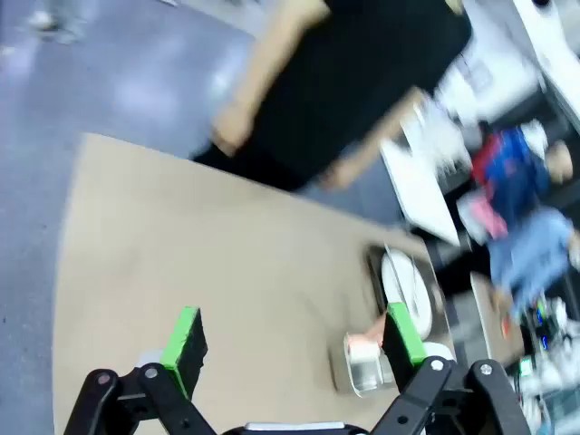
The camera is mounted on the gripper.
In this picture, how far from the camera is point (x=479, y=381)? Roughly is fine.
82 mm
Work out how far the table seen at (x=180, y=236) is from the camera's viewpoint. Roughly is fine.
549 mm
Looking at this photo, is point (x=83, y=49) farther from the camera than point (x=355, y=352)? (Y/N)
Y
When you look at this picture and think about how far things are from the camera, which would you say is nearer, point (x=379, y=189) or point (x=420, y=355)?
Point (x=420, y=355)
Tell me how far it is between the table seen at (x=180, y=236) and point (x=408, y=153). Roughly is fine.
1399 mm
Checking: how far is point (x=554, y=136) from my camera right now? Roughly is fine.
3450 mm
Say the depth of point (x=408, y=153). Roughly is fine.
1622 mm
